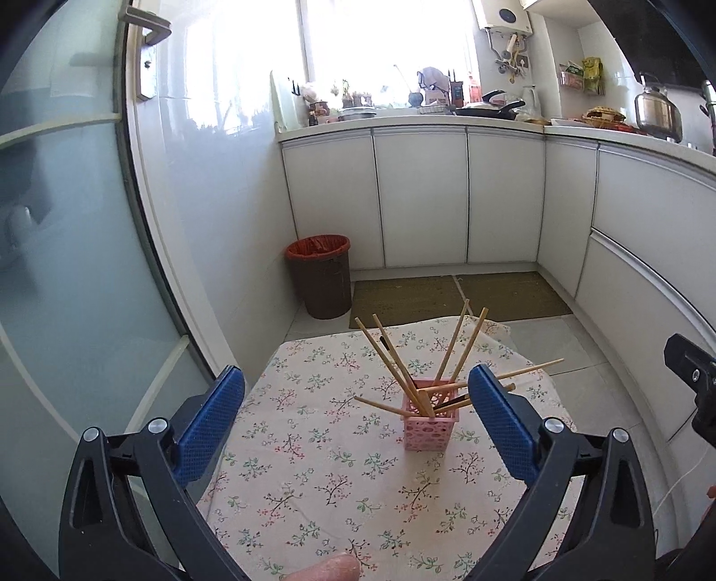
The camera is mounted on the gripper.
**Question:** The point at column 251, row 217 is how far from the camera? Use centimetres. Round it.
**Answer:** Roughly 84 cm.

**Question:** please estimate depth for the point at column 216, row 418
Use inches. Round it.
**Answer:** I'd say 3 in.

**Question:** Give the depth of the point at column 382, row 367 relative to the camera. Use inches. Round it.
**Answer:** It's about 21 in away.

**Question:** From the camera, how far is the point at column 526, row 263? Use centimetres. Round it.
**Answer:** Somewhere near 125 cm.

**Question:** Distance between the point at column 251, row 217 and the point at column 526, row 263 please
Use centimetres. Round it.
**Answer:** Just about 130 cm.

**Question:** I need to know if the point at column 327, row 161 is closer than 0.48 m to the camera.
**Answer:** no

